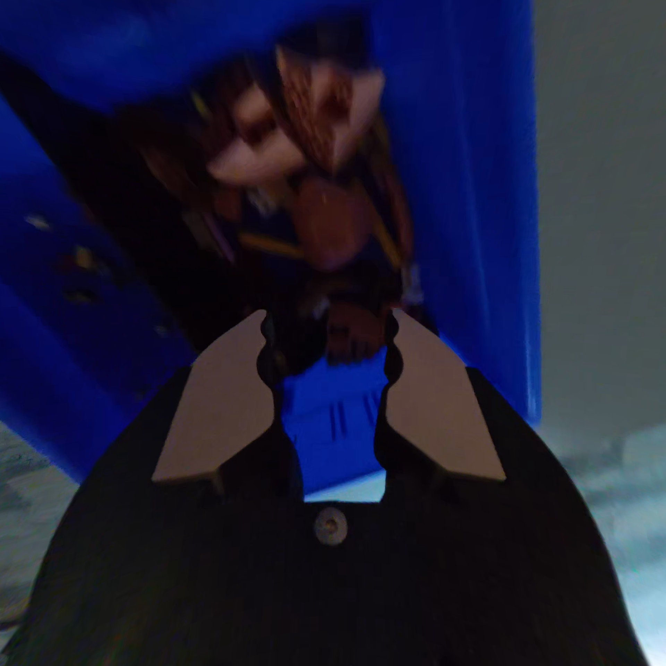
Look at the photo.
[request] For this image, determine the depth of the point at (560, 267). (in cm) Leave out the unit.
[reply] 20.6
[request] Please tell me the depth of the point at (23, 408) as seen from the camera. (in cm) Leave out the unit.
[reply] 17.4
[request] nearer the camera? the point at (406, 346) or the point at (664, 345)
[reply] point at (406, 346)
